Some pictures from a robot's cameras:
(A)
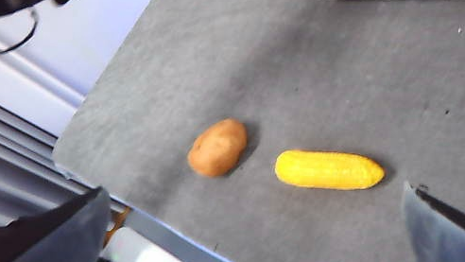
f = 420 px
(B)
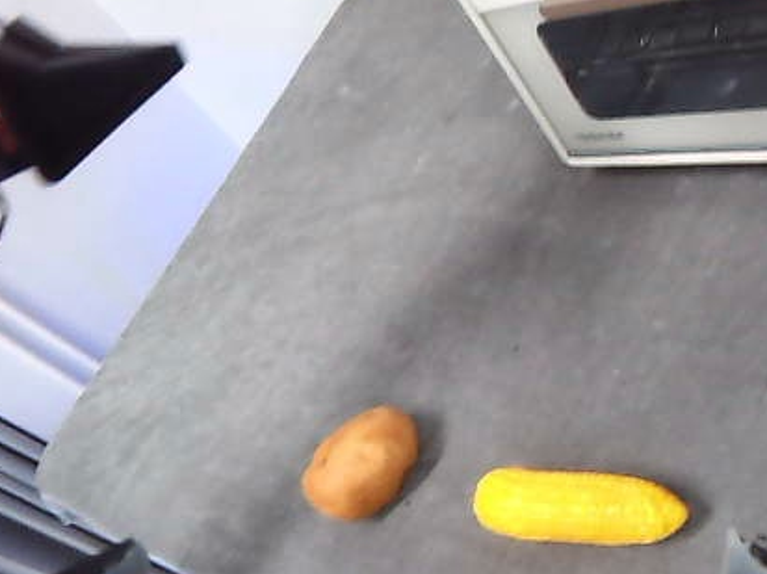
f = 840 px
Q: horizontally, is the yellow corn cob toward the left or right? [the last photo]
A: right
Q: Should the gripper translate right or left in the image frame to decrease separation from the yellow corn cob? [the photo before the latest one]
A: right
